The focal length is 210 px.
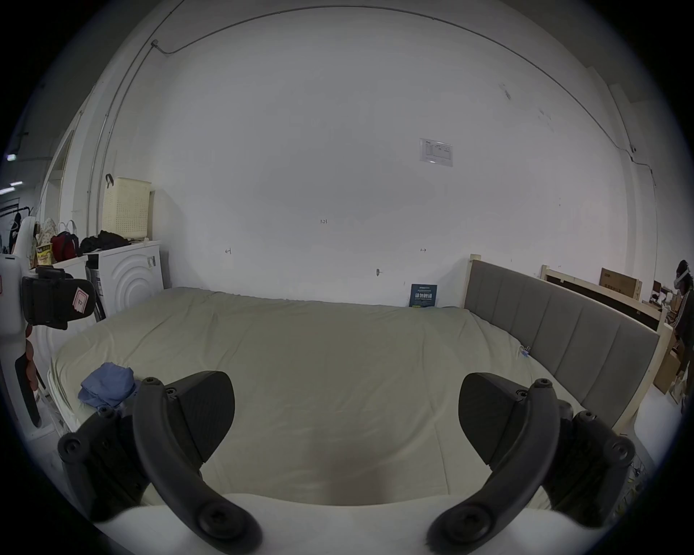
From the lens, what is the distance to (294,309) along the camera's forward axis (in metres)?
1.013

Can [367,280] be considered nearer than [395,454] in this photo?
No

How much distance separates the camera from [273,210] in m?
1.152

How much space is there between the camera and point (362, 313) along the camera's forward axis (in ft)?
3.376

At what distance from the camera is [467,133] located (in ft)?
3.281

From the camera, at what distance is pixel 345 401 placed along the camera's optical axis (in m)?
0.456

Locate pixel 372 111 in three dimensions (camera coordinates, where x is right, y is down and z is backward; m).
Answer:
(0.156, -1.043, -1.003)

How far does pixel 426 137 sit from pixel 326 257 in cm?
100.3

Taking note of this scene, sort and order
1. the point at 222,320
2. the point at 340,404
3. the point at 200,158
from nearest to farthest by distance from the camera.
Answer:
the point at 340,404
the point at 222,320
the point at 200,158

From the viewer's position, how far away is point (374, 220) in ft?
3.803

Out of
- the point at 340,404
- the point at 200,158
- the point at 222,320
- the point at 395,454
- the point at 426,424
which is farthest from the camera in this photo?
the point at 200,158

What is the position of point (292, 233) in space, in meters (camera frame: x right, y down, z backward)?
(-0.325, -0.263, -1.182)

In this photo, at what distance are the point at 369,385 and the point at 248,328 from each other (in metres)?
0.534

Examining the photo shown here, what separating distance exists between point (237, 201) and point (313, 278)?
28.01 inches

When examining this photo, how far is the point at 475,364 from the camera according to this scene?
57.3 cm

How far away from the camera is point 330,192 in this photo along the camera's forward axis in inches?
44.38

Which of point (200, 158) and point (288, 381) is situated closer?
point (288, 381)

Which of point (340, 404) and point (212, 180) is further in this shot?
point (212, 180)

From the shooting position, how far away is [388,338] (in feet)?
2.553

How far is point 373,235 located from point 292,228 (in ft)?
1.578

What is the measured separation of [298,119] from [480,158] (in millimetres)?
1228

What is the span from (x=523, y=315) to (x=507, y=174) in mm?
1070

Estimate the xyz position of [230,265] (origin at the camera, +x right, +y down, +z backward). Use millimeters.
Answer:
(-781, -86, -1229)
